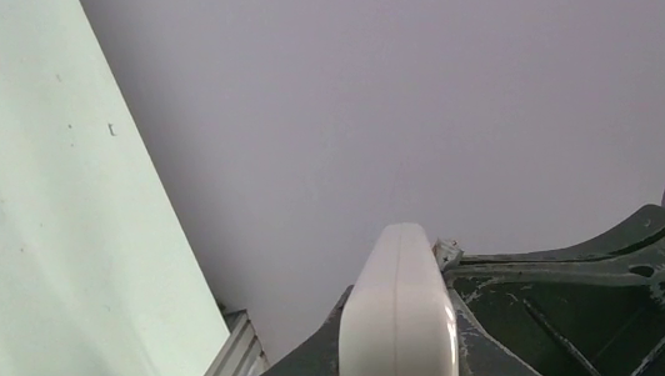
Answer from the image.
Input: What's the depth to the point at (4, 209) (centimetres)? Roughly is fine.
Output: Around 49 centimetres
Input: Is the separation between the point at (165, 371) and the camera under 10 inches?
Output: No
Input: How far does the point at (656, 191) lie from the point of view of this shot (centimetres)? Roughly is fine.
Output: Around 70 centimetres
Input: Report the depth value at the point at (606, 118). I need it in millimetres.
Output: Around 692 millimetres
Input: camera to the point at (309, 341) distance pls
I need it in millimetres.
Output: Around 103 millimetres
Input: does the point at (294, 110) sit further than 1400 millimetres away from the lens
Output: No
